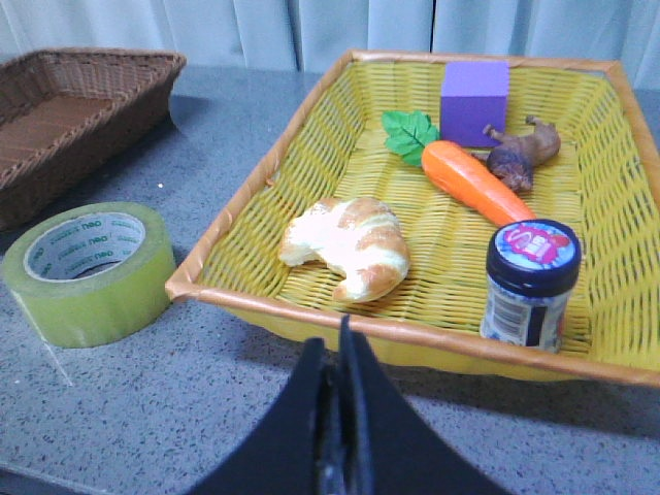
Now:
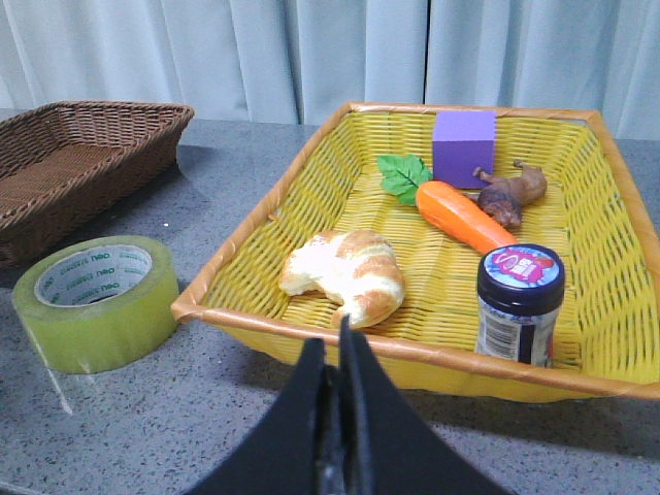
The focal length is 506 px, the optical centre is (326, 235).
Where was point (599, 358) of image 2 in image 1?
[610, 336]
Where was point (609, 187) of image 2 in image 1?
[628, 149]
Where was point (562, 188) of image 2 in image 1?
[576, 146]
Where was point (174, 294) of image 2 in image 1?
[170, 266]
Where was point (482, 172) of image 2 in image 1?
[492, 130]
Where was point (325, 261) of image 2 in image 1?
[326, 231]
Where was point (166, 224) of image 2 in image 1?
[160, 185]
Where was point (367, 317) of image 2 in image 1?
[370, 291]
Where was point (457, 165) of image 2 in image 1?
[466, 122]
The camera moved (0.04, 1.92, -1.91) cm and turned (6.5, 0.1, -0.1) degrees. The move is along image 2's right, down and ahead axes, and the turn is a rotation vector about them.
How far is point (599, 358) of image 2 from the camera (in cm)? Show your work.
Match in image 1: (610, 336)
Lens distortion: small
Corrected for the turn = (610, 336) rotated by (-6.5, -0.1, 0.1) degrees = (617, 398)
Parallax in y = 398 − 358 = 40 px
Pixels from centre = 398 − 235 = 163 px
Depth = (focal length × move down − pixels from centre × move ahead) / parallax = (506 × 1.92 − 163 × (-1.91)) / 40 = (971.52 − (-311.33)) / 40 = 1282.85 / 40 = 32.1 cm
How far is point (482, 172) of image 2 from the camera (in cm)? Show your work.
Match in image 1: (492, 130)
Lens distortion: small
Corrected for the turn = (492, 130) rotated by (-6.5, -0.1, 0.1) degrees = (488, 189)
Parallax in y = 189 − 172 = 17 px
Pixels from centre = 189 − 235 = -46 px
Depth = (focal length × move down − pixels from centre × move ahead) / parallax = (506 × 1.92 − (-46) × (-1.91)) / 17 = (971.52 − 87.86) / 17 = 883.66 / 17 = 52.0 cm
